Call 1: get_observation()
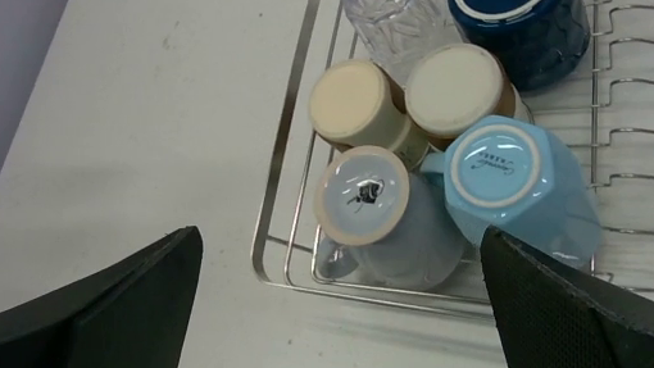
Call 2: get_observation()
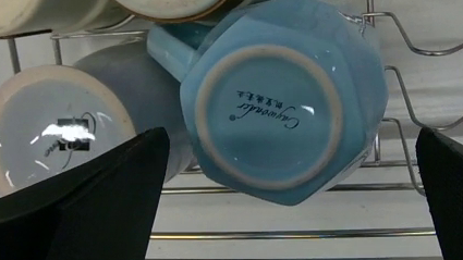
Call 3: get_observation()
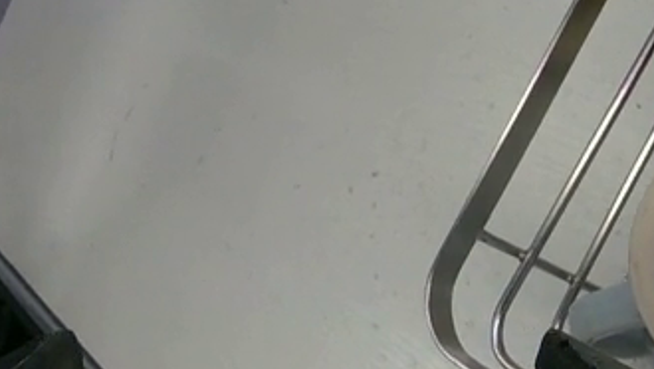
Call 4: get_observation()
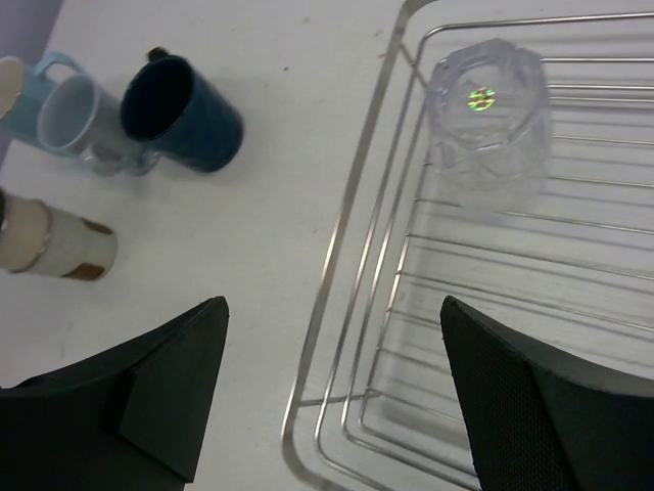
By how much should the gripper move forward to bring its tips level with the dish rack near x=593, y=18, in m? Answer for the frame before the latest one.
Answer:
0.179
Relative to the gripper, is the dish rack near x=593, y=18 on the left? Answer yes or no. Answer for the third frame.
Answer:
No
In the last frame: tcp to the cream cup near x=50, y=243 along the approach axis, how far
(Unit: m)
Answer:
0.175
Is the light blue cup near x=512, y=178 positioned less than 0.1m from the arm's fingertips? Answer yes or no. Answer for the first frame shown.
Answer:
No
